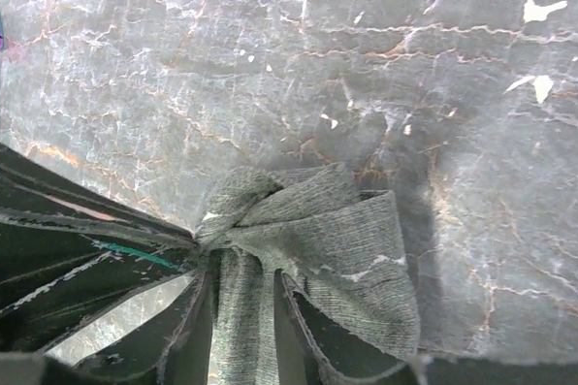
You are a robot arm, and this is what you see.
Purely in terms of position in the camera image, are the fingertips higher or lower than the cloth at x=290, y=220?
Lower
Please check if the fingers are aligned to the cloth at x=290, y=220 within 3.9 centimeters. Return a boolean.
True
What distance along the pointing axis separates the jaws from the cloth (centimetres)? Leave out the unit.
1.5
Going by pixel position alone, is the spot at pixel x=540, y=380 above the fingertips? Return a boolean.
False
